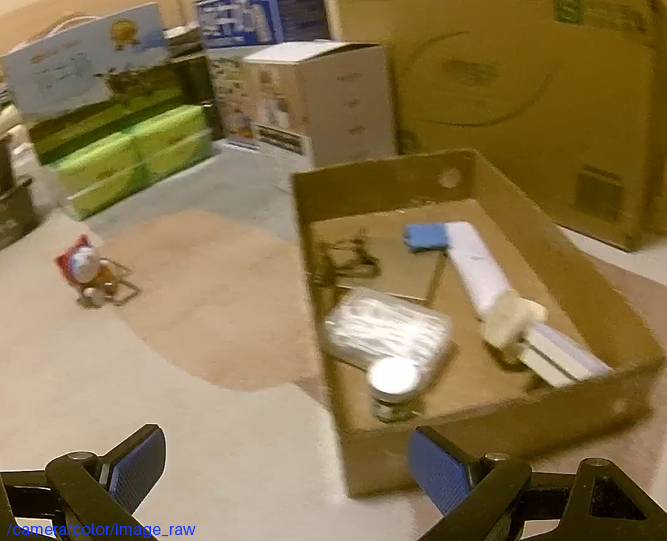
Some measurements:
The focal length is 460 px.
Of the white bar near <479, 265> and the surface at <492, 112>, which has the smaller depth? white bar near <479, 265>
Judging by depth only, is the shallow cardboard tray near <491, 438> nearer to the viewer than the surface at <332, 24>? yes
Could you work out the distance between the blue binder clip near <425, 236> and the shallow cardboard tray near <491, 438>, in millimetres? 236
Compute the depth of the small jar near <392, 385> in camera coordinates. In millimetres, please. 278
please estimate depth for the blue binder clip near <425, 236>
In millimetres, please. 434
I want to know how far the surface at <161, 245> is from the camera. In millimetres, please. 529
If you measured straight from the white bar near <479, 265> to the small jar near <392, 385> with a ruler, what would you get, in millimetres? 167
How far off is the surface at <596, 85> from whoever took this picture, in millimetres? 362
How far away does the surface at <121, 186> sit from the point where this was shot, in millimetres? 663
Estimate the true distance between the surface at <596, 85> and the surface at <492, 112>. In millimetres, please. 129
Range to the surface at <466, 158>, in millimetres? 501
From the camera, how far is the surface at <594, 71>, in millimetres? 357
